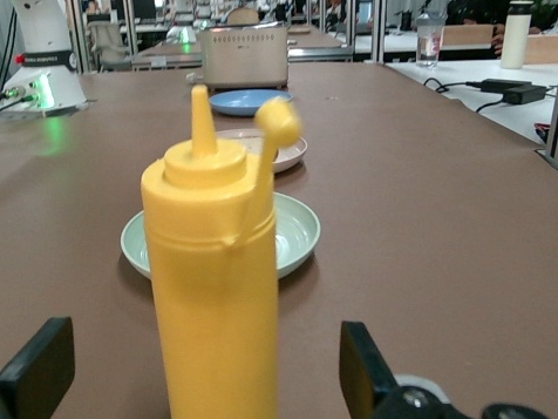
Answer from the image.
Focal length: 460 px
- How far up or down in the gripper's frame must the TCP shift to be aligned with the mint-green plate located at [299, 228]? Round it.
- 0.04 m down
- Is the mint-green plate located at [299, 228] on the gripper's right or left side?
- right
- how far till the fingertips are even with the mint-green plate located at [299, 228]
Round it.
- ~0.31 m
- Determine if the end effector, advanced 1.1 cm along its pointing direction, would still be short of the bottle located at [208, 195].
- yep
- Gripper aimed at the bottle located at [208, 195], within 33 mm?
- nope
